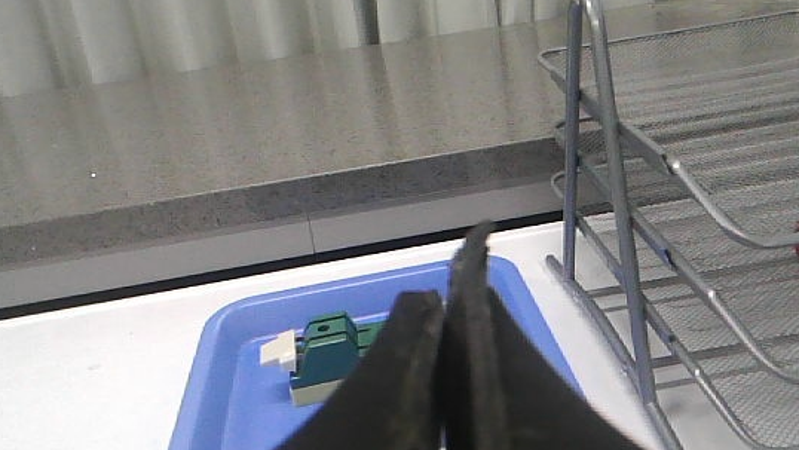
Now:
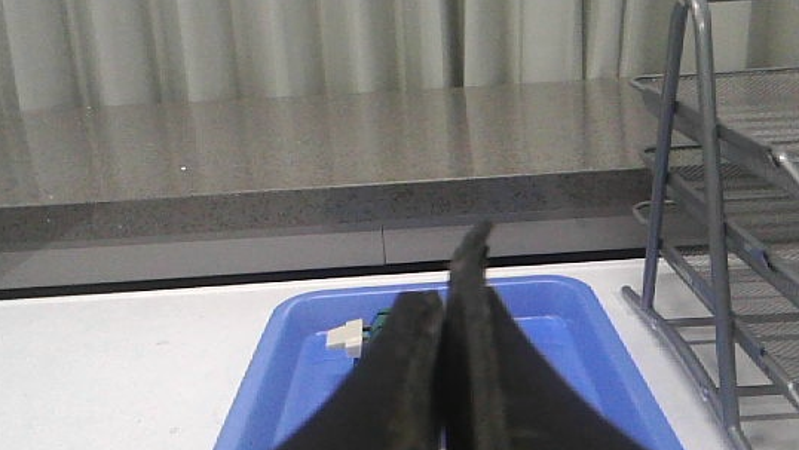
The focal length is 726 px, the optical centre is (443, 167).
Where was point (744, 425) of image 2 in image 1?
[660, 395]
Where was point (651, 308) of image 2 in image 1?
[572, 279]
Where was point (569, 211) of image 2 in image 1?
[491, 183]
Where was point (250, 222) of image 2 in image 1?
[170, 228]
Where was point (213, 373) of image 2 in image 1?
[150, 396]
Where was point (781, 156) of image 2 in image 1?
[675, 164]
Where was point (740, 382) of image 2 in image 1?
[653, 354]
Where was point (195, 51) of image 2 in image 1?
[91, 31]
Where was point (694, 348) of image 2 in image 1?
[611, 317]
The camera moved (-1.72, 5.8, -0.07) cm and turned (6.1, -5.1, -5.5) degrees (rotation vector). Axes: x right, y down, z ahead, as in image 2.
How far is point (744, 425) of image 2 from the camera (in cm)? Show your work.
Same point in image 1: (660, 395)
Lens distortion: small
Without the rotation = (660, 395) rotated by (-6.1, 5.1, 5.5) degrees = (715, 517)
Shift in y = 517 - 425 = 92 px
Pixels from centre = 517 - 167 = 350 px
Depth = (focal length · move down - pixels from centre · move ahead) / shift = (726 · 5.8 - 350 · (-0.07)) / 92 = (4210.8 - (-24.5)) / 92 = 4235.3 / 92 = 46.0 cm
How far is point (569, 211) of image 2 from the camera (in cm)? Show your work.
Same point in image 1: (491, 183)
Lens distortion: small
Without the rotation = (491, 183) rotated by (-6.1, 5.1, 5.5) degrees = (552, 269)
Shift in y = 269 - 211 = 58 px
Pixels from centre = 269 - 167 = 102 px
Depth = (focal length · move down - pixels from centre · move ahead) / shift = (726 · 5.8 - 102 · (-0.07)) / 58 = (4210.8 - (-7.14)) / 58 = 4217.94 / 58 = 72.7 cm
